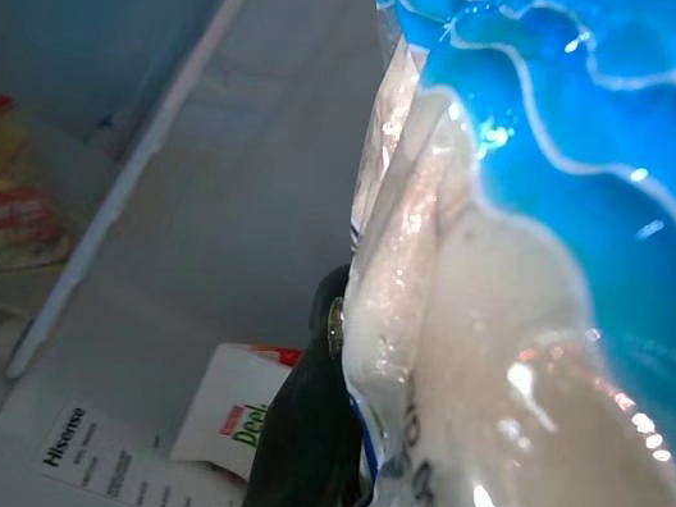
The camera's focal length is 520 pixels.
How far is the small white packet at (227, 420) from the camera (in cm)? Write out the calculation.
Physical size ≈ 5.5 cm
Opposite edges: (211, 461), (259, 346)
Size in pixels = √((259 − 211)² + (461 − 346)²) = 125 px
Depth = focal length × physical size ÷ size in pixels = 520 × 5.5 ÷ 125 = 22.9 cm
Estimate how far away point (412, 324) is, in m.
0.06
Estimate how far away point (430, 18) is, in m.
0.08
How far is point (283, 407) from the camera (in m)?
0.07
